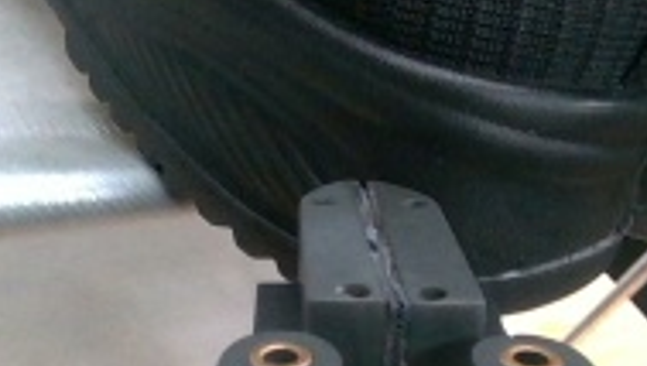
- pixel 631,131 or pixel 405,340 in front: pixel 405,340
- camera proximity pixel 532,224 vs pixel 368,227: pixel 368,227
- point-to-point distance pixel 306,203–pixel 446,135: 3.4 centimetres
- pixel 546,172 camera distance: 15.3 centimetres
